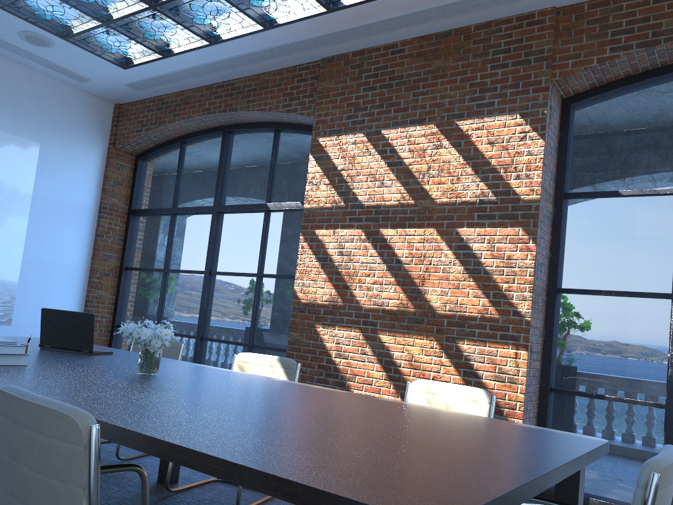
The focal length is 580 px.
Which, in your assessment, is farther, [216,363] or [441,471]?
[216,363]

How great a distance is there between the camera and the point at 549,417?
485cm

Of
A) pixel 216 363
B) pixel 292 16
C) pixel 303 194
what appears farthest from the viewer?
pixel 216 363

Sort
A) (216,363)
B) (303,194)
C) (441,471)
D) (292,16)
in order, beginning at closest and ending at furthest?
1. (441,471)
2. (292,16)
3. (303,194)
4. (216,363)

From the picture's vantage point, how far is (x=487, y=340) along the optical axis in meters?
4.75

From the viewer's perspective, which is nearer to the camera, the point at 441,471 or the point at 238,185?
the point at 441,471

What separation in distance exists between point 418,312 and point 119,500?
2.80 metres

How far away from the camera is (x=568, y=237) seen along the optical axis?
4.96 m

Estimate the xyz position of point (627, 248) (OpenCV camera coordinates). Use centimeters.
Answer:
(234, -22, 469)

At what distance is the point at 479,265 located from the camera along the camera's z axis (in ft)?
16.0

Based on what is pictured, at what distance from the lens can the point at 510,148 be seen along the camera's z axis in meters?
4.86

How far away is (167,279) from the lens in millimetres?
7895

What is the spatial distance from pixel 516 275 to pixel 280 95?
3425mm

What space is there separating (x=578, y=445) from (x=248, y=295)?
16.8 ft

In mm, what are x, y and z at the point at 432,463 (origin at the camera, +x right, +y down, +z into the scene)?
(281, 548, 1697)

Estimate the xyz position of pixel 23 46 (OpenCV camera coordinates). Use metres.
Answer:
(-3.62, -2.65, 6.74)

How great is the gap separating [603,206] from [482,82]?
1481 millimetres

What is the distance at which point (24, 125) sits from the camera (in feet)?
24.1

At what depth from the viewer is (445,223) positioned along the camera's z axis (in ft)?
16.8

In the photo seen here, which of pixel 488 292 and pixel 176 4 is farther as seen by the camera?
pixel 176 4

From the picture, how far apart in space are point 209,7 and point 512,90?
2.88 m

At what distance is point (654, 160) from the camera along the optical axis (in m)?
4.66

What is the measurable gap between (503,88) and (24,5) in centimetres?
474
